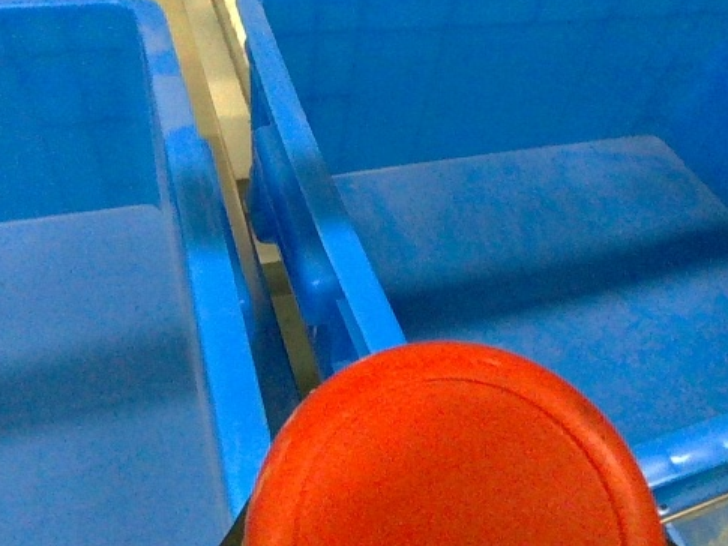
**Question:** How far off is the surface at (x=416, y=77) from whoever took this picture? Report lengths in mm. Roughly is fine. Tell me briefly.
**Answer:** Maybe 432 mm.

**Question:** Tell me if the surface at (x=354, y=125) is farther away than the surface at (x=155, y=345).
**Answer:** Yes.

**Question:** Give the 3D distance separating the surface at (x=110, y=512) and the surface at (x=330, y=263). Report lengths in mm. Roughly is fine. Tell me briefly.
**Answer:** Just about 196 mm.

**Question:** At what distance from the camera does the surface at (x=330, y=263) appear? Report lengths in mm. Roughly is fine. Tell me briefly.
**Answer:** About 233 mm from the camera.

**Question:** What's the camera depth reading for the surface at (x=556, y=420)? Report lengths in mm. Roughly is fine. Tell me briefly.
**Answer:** Roughly 66 mm from the viewpoint.

